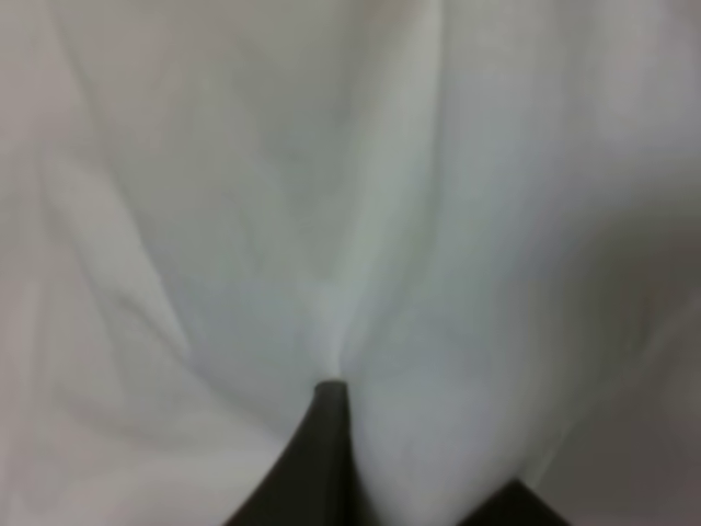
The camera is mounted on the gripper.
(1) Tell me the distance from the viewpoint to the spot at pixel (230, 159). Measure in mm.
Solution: The camera is 179mm from the spot at pixel (230, 159).
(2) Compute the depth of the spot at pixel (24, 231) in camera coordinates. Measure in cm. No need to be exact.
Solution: I'd estimate 18cm.
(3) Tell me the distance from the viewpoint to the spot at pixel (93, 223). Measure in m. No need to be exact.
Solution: It's 0.18m away.
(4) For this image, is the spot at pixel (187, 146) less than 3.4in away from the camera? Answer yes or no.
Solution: no
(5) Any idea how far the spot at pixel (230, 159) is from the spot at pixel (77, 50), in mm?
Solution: That's roughly 46mm.
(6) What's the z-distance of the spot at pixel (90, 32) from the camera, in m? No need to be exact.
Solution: The spot at pixel (90, 32) sits about 0.17m away.
